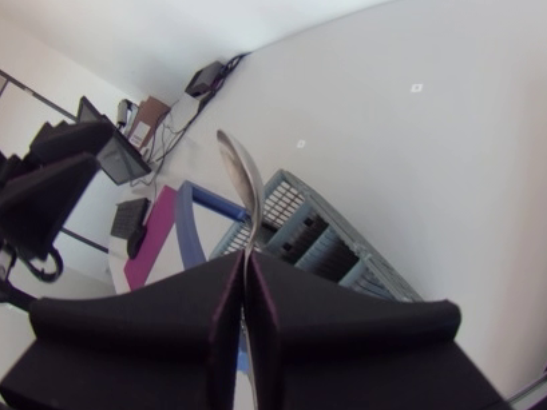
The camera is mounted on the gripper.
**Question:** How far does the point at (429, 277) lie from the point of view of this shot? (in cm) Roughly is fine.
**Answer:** Roughly 28 centimeters.

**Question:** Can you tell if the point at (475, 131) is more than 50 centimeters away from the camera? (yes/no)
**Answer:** No.

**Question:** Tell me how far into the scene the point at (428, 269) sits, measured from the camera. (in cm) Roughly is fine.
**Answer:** Roughly 29 centimeters.

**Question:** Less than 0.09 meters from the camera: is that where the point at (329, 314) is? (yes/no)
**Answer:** Yes.

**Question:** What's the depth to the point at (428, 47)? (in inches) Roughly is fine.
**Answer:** Roughly 16 inches.

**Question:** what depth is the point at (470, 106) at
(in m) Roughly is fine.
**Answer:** Roughly 0.31 meters.

